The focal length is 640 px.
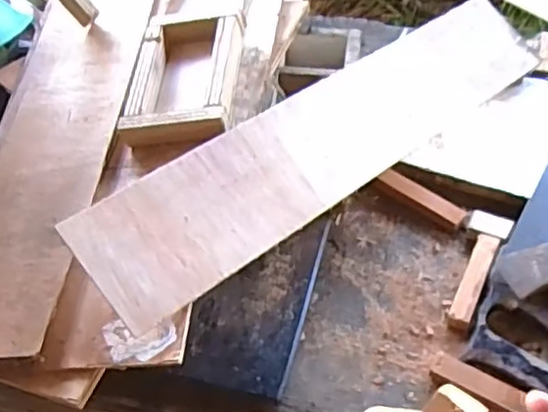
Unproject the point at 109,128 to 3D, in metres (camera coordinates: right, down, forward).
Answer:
(-0.171, -0.080, 0.675)

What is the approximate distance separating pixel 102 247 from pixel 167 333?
0.292ft

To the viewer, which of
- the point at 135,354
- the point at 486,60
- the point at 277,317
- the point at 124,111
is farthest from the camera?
the point at 486,60

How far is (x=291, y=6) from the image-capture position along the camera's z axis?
79.9cm

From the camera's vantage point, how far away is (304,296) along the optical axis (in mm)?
612

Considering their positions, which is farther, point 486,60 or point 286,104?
point 486,60

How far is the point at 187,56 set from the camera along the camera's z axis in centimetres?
76.4

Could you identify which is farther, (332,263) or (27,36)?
(27,36)

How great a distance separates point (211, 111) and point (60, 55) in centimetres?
24.9

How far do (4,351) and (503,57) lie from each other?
635mm

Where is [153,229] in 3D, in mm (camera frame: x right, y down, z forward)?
(-102, 20, 549)

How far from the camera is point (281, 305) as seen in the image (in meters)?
0.61

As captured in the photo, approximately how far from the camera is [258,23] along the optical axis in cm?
77.4

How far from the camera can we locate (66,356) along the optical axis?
530 millimetres

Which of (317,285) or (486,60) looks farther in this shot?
(486,60)

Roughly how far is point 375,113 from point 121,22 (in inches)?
12.94

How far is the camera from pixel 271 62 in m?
0.73

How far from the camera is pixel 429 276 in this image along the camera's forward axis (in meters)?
0.65

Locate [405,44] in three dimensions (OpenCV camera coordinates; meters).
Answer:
(0.155, -0.190, 0.749)

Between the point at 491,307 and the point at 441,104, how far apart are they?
0.26 m

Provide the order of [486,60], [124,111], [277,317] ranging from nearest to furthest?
[277,317] < [124,111] < [486,60]

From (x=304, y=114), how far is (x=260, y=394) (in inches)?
10.93

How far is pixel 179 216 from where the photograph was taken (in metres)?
0.56
